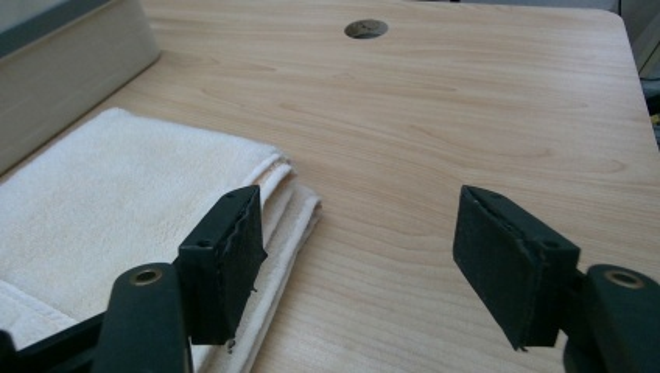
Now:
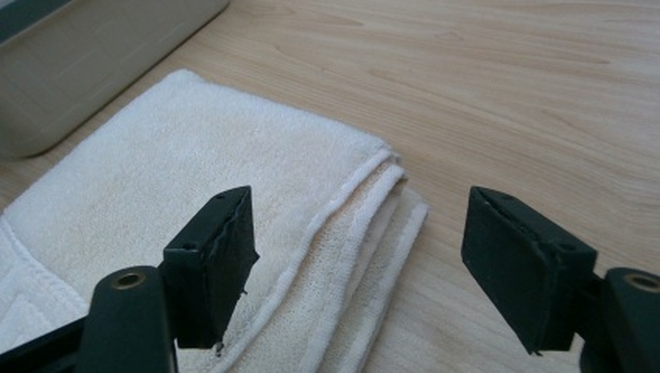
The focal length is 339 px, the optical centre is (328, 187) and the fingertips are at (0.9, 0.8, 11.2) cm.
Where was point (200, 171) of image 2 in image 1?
[130, 183]
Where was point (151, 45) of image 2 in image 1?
[85, 93]
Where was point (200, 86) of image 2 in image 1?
[130, 118]
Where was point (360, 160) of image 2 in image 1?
[257, 162]
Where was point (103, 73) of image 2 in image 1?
[37, 118]
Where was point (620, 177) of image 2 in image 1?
[462, 167]
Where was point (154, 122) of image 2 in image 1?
[89, 147]
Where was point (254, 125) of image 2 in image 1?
[176, 144]
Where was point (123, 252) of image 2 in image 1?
[61, 251]
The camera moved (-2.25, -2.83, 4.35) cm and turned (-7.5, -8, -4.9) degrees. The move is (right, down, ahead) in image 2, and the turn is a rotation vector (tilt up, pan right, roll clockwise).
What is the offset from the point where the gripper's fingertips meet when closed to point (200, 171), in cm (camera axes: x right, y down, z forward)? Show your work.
Same point in image 1: (130, 183)
Lens distortion: small
Without the rotation = (130, 183) rotated by (7.5, 8, 4.9) degrees = (190, 126)
Shift in y = 126 - 171 = -45 px
Pixels from centre = 126 - 187 = -61 px
Depth = (focal length × move down - pixels from centre × move ahead) / shift = (339 × (-2.83) - (-61) × 4.35) / (-45) = (-959.37 - (-265.35)) / (-45) = -694.02 / (-45) = 15.4 cm
Right of the camera = (x - centre x) × depth / focal length = (200 - 328) × 15.4 / 339 = -5.8 cm
Down from the camera = (y - centre y) × depth / focal length = (171 - 187) × 15.4 / 339 = -0.7 cm
Offset = (right, down, depth) - fingertips = (-5.8, -0.7, 15.4) - (0.9, 0.8, 11.2) = (-6.7, -1.5, 4.2) cm
Between the fingers? no
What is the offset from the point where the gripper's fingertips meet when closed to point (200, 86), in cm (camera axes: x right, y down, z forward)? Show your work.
Same point in image 1: (130, 118)
Lens distortion: small
Without the rotation = (130, 118) rotated by (7.5, 8, 4.9) degrees = (191, 62)
Shift in y = 62 - 86 = -24 px
Pixels from centre = 62 - 187 = -125 px
Depth = (focal length × move down - pixels from centre × move ahead) / shift = (339 × (-2.83) - (-125) × 4.35) / (-24) = (-959.37 - (-543.75)) / (-24) = -415.62 / (-24) = 17.3 cm
Right of the camera = (x - centre x) × depth / focal length = (200 - 328) × 17.3 / 339 = -6.5 cm
Down from the camera = (y - centre y) × depth / focal length = (86 - 187) × 17.3 / 339 = -5.2 cm
Offset = (right, down, depth) - fingertips = (-6.5, -5.2, 17.3) - (0.9, 0.8, 11.2) = (-7.4, -6.0, 6.1) cm
Between the fingers? no
